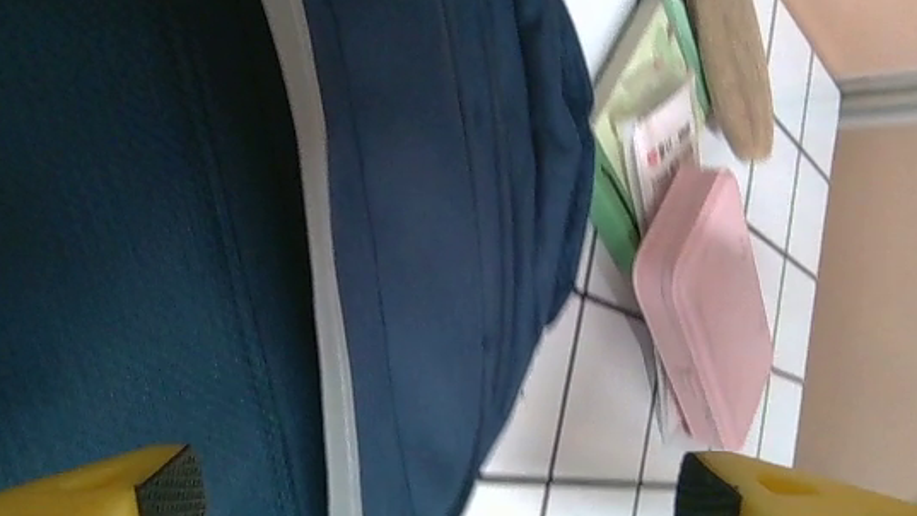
From the hand's current position, the navy fabric backpack at column 338, row 146 is to the left.
